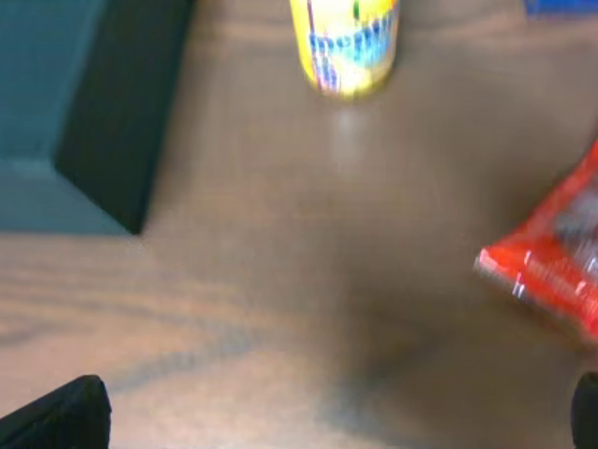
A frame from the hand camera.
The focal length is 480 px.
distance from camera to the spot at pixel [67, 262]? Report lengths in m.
Looks like 0.264 m.
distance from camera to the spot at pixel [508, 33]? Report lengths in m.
Looks like 0.287 m.
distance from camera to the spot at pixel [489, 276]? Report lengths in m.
Looks like 0.231 m.
